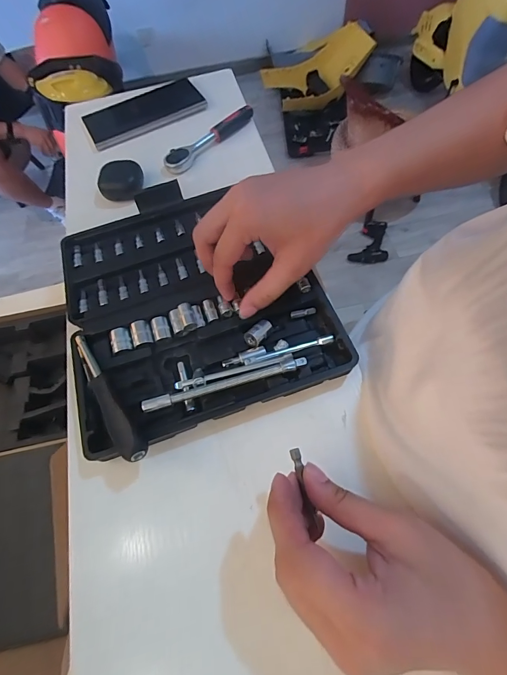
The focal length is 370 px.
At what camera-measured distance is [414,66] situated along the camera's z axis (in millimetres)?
2255

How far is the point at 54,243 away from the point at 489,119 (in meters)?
1.811

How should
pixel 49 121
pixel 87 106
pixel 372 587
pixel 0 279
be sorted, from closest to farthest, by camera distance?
1. pixel 372 587
2. pixel 87 106
3. pixel 49 121
4. pixel 0 279

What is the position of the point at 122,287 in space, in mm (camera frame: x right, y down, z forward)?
(-127, -48, 352)

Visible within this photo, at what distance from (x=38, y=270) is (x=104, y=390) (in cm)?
172.7

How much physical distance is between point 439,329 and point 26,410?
2.018 feet

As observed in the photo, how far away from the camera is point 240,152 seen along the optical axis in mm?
473

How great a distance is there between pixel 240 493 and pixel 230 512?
0.015 metres

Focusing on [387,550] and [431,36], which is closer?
[387,550]

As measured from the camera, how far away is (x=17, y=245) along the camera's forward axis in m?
1.825

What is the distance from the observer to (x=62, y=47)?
52.06 inches

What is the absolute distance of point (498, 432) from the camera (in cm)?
20.5

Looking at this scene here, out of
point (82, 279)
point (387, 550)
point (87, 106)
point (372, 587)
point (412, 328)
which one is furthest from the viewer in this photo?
point (87, 106)

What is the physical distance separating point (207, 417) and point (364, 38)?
2622mm

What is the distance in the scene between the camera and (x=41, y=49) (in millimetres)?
1283

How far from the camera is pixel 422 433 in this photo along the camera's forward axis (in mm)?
249

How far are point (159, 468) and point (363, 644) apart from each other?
0.181 meters

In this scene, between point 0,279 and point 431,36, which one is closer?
point 0,279

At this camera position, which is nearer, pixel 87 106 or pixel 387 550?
pixel 387 550

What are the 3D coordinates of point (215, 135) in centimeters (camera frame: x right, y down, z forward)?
(-4.8, -25.4, 46.1)

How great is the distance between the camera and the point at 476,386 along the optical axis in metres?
0.223

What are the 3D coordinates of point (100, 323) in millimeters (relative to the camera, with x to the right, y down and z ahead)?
(-137, -13, 326)

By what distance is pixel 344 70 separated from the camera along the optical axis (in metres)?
2.177
